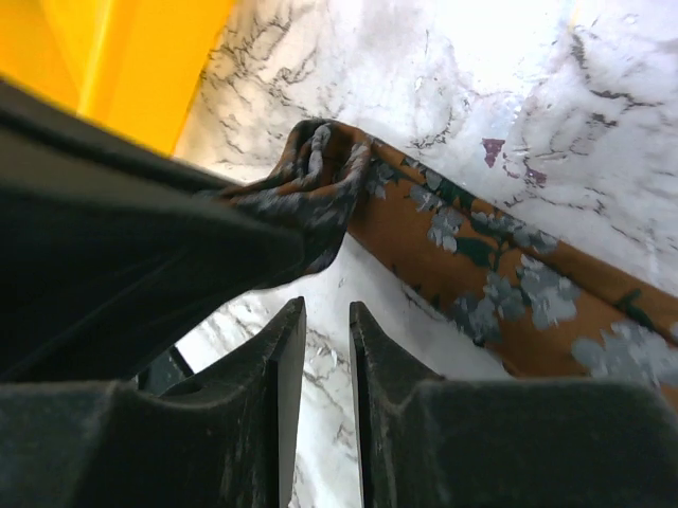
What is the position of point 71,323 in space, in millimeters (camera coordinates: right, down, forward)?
(-56, 14, 85)

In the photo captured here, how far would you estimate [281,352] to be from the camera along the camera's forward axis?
0.106 meters

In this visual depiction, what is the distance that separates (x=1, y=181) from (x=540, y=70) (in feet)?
0.441

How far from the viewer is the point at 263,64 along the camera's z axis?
21.0 centimetres

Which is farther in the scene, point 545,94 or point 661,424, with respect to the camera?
point 545,94

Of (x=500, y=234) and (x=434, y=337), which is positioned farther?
(x=434, y=337)

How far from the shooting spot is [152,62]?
21.5 centimetres

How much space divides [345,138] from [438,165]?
3.5 centimetres

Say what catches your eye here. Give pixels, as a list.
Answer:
- tie (498, 280)

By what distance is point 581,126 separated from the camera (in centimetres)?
11.8

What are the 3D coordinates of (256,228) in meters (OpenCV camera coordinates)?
(-0.022, -0.008, 0.109)

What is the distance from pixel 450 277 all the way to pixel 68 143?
10.9cm

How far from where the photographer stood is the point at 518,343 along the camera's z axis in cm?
12.2

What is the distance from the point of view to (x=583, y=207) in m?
0.119

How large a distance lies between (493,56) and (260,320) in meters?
0.167

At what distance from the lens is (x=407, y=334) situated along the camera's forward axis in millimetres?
164

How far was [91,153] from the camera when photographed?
0.277ft

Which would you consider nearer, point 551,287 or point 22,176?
point 22,176
